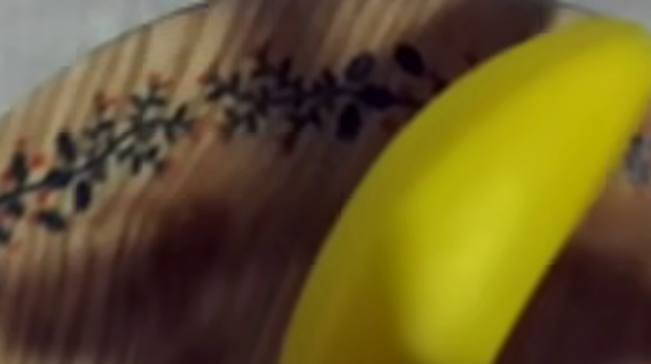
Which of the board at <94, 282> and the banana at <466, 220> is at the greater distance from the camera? board
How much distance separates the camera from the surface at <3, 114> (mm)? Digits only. 190
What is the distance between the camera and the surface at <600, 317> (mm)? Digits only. 170
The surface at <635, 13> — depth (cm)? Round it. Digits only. 16
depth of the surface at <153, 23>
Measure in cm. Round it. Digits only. 17
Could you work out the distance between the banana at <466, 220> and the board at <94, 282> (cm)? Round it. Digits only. 11
